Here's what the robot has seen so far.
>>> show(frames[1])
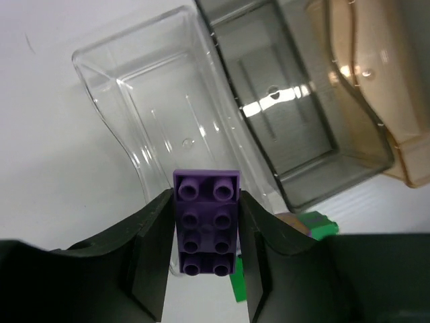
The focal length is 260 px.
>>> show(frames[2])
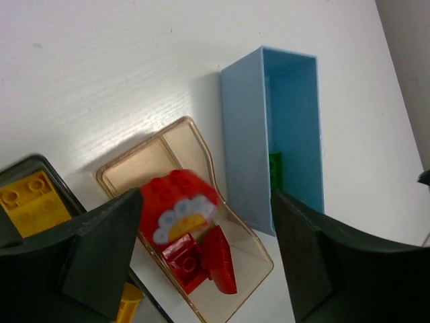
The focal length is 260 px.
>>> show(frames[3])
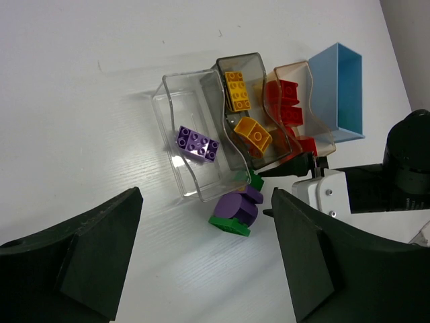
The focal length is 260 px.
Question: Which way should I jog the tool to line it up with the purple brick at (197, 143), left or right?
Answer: Left

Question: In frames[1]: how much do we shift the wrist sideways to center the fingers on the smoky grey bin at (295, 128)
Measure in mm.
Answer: 77 mm to the right

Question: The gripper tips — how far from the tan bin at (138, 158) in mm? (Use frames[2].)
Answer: 69 mm

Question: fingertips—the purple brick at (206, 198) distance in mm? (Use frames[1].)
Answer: 18 mm

